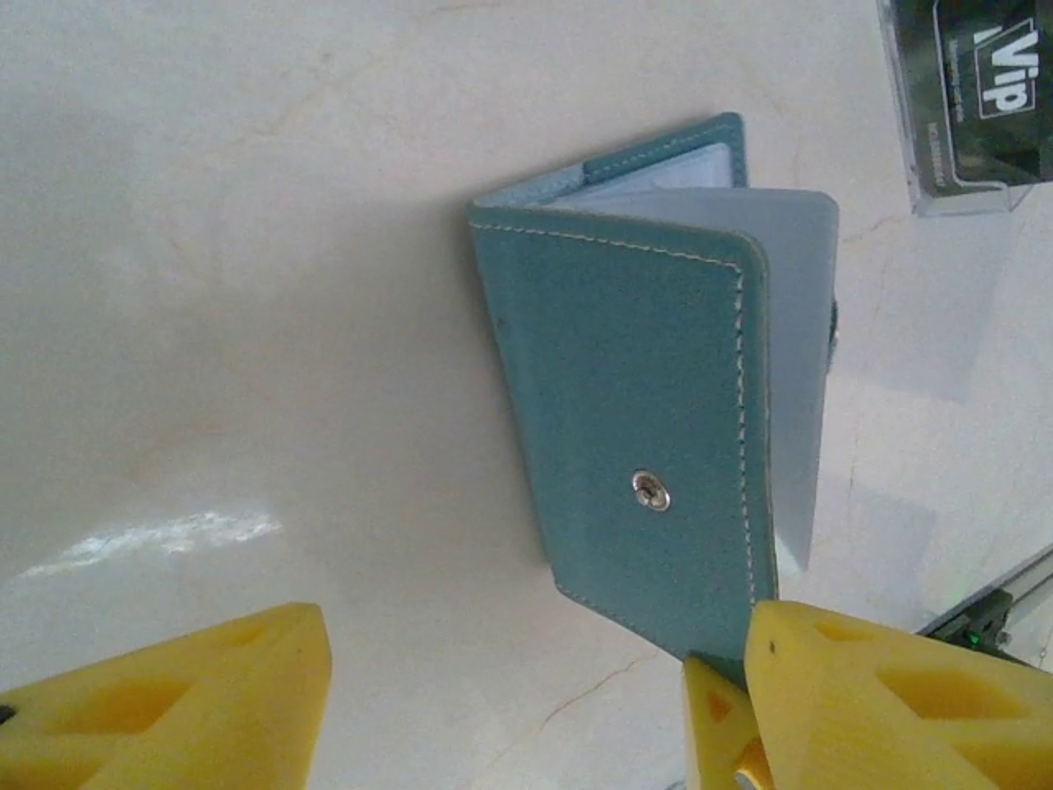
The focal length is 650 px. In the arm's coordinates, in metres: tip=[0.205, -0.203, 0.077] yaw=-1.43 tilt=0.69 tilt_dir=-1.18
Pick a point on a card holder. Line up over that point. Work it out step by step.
Card holder: pixel (634, 412)
Spot straight below the gripper: (360, 493)
Gap right in the image ≈ 0.037 m
Gap up in the image ≈ 0.022 m
Image right, in the arm's axes = (cos(yaw), sin(yaw)) = (cos(-1.43), sin(-1.43)) = (0.140, -0.990)
Image up, in the arm's axes = (-sin(yaw), cos(yaw)) = (0.990, 0.140)
Move = gap right × image right + gap up × image up = 0.037 × (0.140, -0.990) + 0.022 × (0.990, 0.140) = (0.027, -0.034) m
New position = tip + move = (0.205, -0.203) + (0.027, -0.034) = (0.232, -0.237) m
Distance to move = √(0.027² + (-0.034)²) = 0.043 m
Already lined up (within 0.02 m)? 0.043 ≥ 0.02, so no
